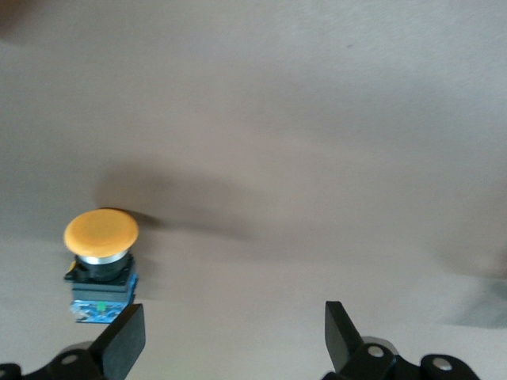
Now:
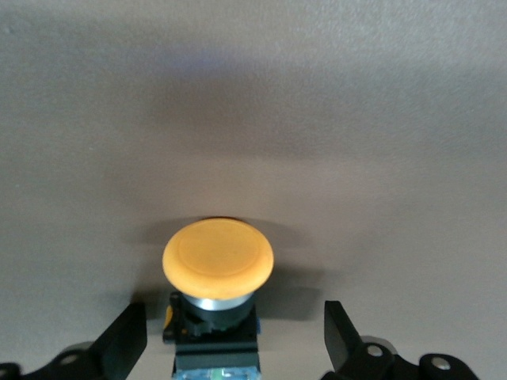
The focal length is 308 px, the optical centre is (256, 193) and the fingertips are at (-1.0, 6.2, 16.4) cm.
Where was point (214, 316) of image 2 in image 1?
[95, 268]
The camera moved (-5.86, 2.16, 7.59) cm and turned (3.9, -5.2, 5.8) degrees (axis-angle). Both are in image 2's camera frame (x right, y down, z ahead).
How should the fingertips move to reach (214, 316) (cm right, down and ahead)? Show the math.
Match in image 1: (95, 268)
Lens distortion: small
Corrected for the turn = (95, 268) rotated by (-3.9, 5.2, -5.8) degrees = (135, 301)
Disparity in x = 135 − 214 = -79 px
Pixels from centre = 135 − 256 = -121 px
Depth = (focal length × move right − pixels from centre × move ahead) / disparity = (308 × (-5.86) − (-121) × 7.59) / (-79) = (-1804.88 − (-918.39)) / (-79) = -886.49 / (-79) = 11.2 cm
Right of the camera = (x − centre x) × depth / focal length = (214 − 256) × 11.2 / 308 = -1.5 cm
Down from the camera = (y − centre y) × depth / focal length = (316 − 193) × 11.2 / 308 = 4.5 cm
Offset = (right, down, depth) − fingertips = (-1.5, 4.5, 11.2) − (-1.0, 6.2, 16.4) = (-0.5, -1.7, -5.2) cm
Would closing now pinch that exact spot? no
